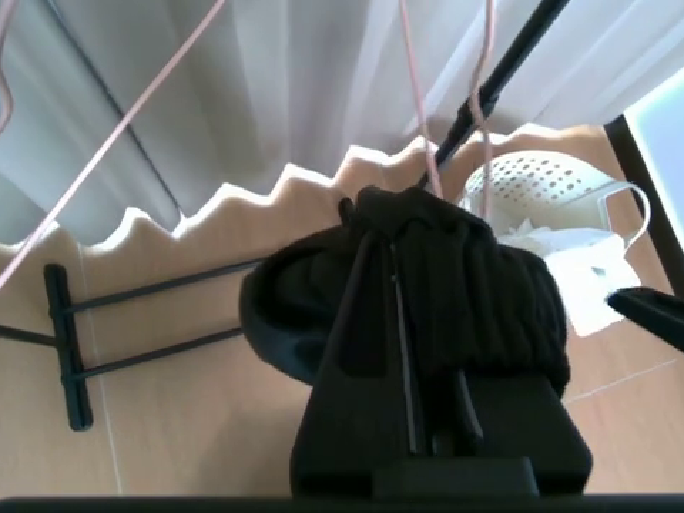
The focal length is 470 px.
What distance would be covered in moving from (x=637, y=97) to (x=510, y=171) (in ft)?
1.912

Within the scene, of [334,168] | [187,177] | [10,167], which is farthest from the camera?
[334,168]

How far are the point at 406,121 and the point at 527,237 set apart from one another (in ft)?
1.488

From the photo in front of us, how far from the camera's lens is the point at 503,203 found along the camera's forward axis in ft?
4.479

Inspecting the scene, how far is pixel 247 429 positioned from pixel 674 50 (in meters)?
1.484

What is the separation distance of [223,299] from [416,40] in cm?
79.0

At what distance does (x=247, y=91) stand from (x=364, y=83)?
24.7 centimetres

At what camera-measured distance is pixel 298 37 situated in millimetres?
806

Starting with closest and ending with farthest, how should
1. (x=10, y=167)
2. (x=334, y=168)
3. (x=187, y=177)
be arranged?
(x=10, y=167) → (x=187, y=177) → (x=334, y=168)

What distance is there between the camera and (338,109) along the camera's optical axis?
1007mm

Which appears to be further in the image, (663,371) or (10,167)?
(663,371)

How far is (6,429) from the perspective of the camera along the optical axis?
3.643 feet

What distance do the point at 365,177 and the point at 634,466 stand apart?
1.148 meters

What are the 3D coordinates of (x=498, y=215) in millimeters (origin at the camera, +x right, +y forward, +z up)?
(478, 1397, 125)

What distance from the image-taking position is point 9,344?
3.805 feet

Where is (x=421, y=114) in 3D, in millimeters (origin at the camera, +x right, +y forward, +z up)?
(205, 1197, 370)

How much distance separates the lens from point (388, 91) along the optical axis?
107.9cm

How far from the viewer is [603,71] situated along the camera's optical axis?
3.913 ft

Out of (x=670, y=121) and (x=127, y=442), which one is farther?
(x=670, y=121)

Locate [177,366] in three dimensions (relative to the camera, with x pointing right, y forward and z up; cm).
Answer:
(-41.2, 119.3, -27.7)

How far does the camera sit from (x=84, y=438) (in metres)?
1.127

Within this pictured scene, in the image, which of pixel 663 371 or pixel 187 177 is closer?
pixel 187 177

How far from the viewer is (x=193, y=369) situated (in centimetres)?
119.7
